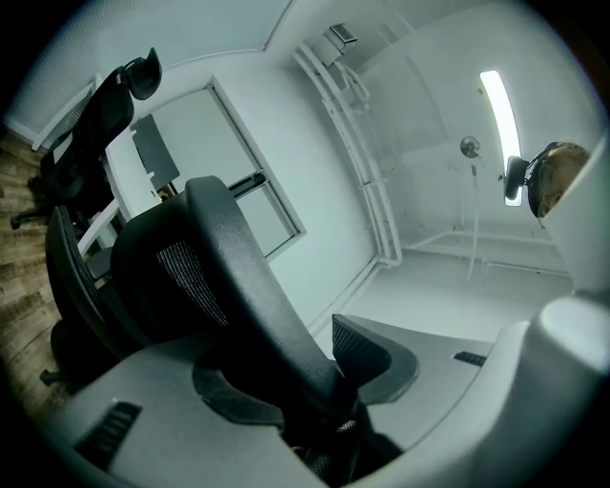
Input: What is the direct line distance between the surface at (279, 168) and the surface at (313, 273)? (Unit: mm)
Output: Best guess: 1206mm.
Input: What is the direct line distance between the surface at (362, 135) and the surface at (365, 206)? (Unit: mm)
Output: Best guess: 1008mm.
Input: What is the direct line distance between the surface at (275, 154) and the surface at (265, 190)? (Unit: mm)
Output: Best guess: 386mm.
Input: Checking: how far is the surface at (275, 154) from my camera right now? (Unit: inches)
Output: About 51.7in.
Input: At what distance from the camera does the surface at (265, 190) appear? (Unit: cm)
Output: About 147.8cm from the camera.
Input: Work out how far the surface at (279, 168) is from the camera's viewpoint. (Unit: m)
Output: It's roughly 1.348m from the lens.
